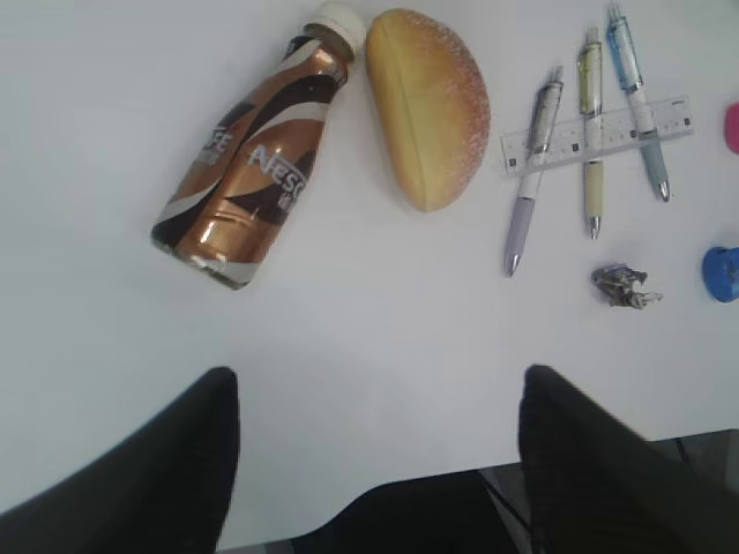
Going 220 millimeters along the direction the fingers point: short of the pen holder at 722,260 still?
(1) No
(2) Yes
(2)
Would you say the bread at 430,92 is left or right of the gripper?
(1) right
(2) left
(1)
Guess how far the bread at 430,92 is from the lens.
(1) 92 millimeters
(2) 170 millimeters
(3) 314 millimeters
(3)
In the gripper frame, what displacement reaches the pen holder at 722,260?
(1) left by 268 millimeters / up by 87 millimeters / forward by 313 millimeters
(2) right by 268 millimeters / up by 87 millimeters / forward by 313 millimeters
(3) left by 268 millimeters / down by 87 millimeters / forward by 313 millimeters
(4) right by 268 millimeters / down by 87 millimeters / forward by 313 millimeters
(4)
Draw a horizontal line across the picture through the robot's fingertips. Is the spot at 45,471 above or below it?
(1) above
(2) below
(2)
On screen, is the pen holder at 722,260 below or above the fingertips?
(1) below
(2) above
(2)
